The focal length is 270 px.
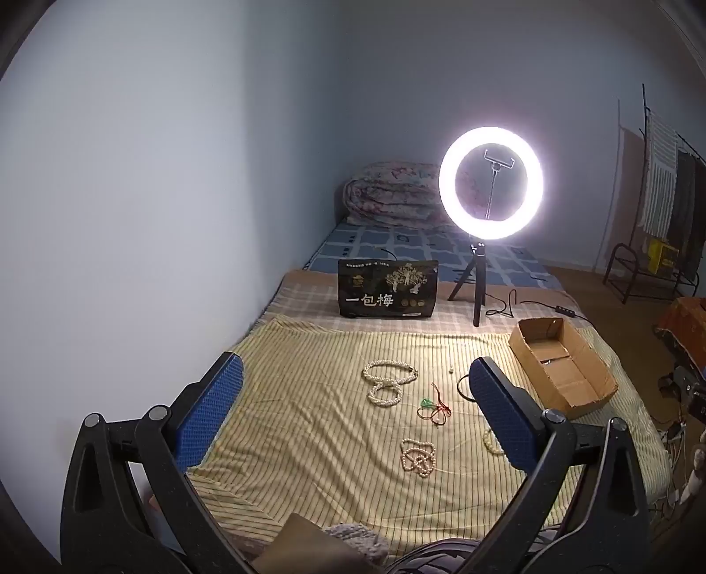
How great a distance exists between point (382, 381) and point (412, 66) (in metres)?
1.869

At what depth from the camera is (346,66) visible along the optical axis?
4.092 ft

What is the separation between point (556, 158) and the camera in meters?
1.449

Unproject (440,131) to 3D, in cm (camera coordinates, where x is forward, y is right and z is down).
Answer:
(156.1, 57.7, -97.7)

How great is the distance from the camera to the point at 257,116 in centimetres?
53.3

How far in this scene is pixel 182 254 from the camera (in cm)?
38.3

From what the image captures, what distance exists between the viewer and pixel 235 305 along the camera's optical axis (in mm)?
560

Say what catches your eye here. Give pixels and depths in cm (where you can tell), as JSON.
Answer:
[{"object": "red cord", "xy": [435, 406]}, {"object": "black bag", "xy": [387, 288], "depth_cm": 64.3}, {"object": "ring light", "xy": [490, 183]}]

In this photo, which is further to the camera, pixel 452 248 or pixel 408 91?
pixel 408 91

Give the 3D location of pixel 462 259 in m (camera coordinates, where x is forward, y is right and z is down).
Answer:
(1.058, 0.447, -0.077)

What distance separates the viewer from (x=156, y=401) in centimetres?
31.6

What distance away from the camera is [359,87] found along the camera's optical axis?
1.486m

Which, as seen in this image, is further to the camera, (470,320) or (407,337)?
(470,320)

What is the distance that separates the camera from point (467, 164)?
527 millimetres

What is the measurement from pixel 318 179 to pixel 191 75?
0.772 meters

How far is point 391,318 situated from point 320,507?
47.2cm

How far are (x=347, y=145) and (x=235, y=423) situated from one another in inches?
60.68

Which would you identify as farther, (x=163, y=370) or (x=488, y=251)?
(x=488, y=251)
